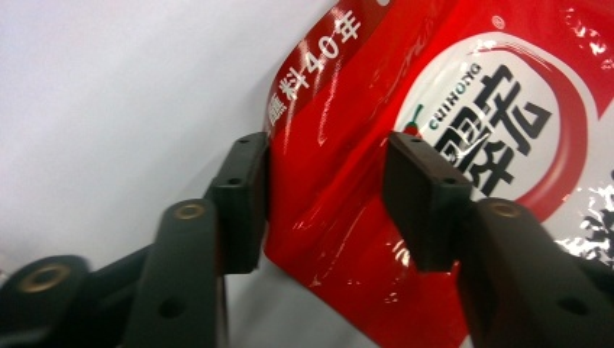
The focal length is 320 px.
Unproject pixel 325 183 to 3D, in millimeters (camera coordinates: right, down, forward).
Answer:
(6, 3, 101)

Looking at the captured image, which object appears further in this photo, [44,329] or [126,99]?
[126,99]

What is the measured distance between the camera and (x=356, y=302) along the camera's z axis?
0.096m

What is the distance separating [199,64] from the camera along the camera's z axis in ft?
0.371

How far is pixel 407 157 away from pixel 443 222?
19mm

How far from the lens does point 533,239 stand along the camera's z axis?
0.062 meters

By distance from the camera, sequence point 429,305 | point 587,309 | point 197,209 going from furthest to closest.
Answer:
point 429,305
point 197,209
point 587,309

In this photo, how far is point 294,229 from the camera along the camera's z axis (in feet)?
0.325

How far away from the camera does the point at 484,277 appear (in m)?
0.062

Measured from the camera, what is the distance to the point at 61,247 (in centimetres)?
9.9

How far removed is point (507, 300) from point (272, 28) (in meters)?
0.110

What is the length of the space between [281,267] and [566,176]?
98mm

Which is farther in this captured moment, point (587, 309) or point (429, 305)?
point (429, 305)

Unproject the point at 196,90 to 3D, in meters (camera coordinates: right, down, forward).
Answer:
(-0.039, -0.030, 0.111)

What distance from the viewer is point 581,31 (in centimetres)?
11.6

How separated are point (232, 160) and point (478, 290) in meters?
0.065

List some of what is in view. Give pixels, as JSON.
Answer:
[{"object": "red film", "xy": [435, 145]}]

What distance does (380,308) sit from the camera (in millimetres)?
96
